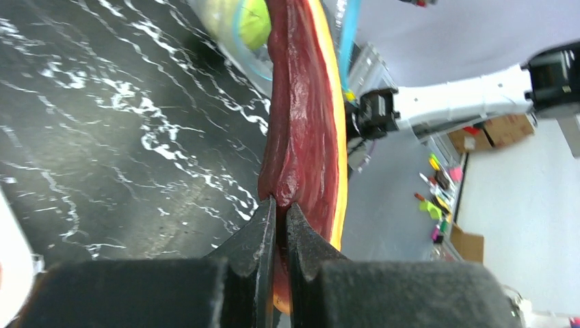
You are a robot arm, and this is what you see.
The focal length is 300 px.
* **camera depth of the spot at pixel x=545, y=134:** 247 cm
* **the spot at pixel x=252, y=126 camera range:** 52 cm
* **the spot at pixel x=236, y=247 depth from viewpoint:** 8 cm
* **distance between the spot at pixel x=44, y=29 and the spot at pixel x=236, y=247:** 43 cm
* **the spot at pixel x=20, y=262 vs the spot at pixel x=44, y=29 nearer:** The spot at pixel x=20, y=262
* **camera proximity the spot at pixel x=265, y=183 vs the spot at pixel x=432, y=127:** The spot at pixel x=265, y=183
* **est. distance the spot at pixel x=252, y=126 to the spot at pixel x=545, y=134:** 300 cm
